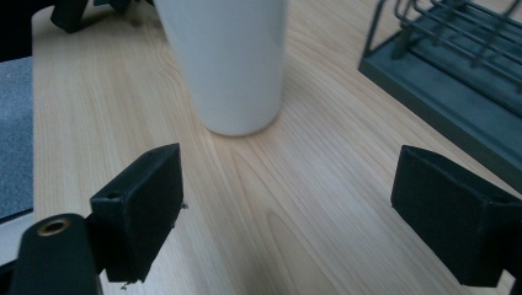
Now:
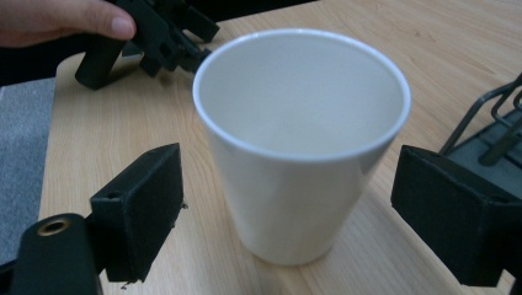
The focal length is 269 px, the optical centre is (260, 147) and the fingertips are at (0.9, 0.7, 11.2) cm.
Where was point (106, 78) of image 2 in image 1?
[80, 22]
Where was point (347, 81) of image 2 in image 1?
out of view
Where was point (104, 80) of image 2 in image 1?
[78, 23]
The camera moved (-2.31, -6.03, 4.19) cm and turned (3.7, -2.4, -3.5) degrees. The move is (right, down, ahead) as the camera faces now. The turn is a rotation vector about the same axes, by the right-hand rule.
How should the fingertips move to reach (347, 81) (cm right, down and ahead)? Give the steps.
Match in image 1: out of view, so can't triangulate
Depth ≈ 11.6 cm
Right of the camera = (x − centre x) × depth ÷ focal length = (347 − 260) × 11.6 ÷ 269 = 3.8 cm
Down from the camera = (y − centre y) × depth ÷ focal length = (81 − 147) × 11.6 ÷ 269 = -2.8 cm
Offset = (right, down, depth) − fingertips = (3.8, -2.8, 11.6) − (0.9, 0.7, 11.2) = (2.9, -3.5, 0.4) cm
Between the fingers? no
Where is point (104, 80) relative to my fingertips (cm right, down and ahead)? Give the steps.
Match in image 1: (78, 23)
Lens distortion: small
Corrected for the turn = (78, 23) rotated by (-3.7, 2.4, 3.5) degrees = (106, 36)
Disparity in y = 36 − 80 = -44 px
Pixels from centre = 36 − 147 = -111 px
Depth = (focal length × move down − pixels from centre × move ahead) ÷ disparity = (269 × (-6.03) − (-111) × 4.19) ÷ (-44) = (-1622.07 − (-465.09)) ÷ (-44) = -1156.98 ÷ (-44) = 26.3 cm
Right of the camera ≈ -15.4 cm
Down from the camera ≈ -6.6 cm
Offset = (right, down, depth) − fingertips = (-15.4, -6.6, 26.3) − (0.9, 0.7, 11.2) = (-16.3, -7.3, 15.1) cm
Between the fingers? no
